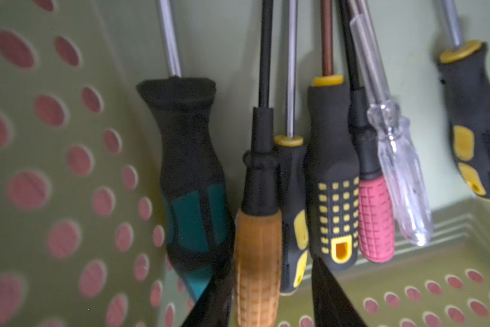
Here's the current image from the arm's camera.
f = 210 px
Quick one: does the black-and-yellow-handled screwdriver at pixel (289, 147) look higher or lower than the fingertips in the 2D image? higher
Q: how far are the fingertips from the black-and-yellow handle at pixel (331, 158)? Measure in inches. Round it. 2 inches
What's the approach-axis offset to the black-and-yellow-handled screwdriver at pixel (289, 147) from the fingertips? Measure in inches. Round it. 1 inch
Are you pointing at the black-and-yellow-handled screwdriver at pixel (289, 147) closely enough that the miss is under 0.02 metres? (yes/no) no
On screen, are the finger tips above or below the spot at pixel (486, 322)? above
